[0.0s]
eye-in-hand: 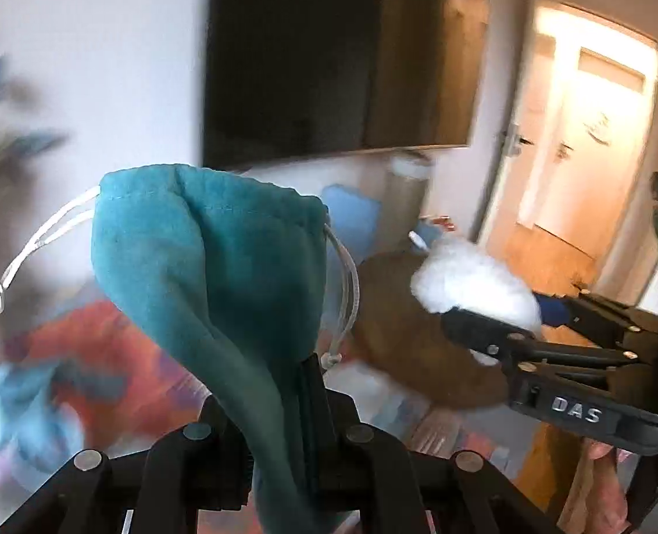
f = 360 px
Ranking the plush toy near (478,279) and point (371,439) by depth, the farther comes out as the plush toy near (478,279).
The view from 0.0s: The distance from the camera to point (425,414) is 296 millimetres.
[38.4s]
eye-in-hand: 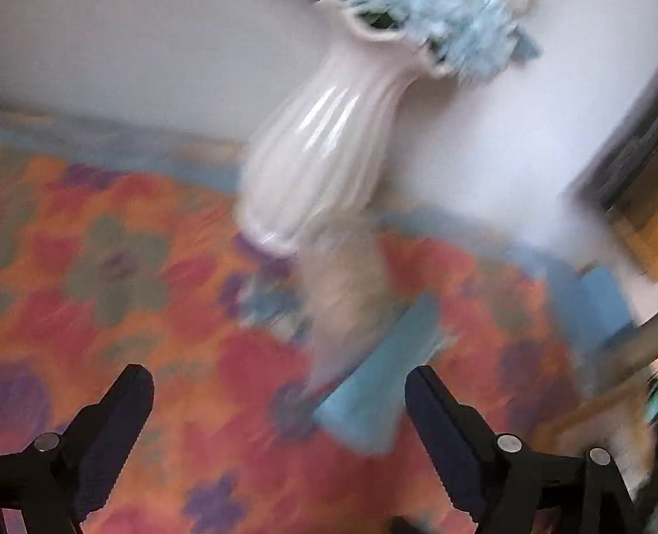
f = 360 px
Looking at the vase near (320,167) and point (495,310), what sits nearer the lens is the vase near (320,167).
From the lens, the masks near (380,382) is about 187 millimetres away.
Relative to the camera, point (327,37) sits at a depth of 253 millimetres.
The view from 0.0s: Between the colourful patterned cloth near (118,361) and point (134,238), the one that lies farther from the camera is the colourful patterned cloth near (118,361).
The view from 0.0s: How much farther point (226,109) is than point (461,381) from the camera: 55 millimetres.
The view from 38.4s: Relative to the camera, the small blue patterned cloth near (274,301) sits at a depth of 213 millimetres.
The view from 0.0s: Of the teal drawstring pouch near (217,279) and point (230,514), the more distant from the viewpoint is point (230,514).
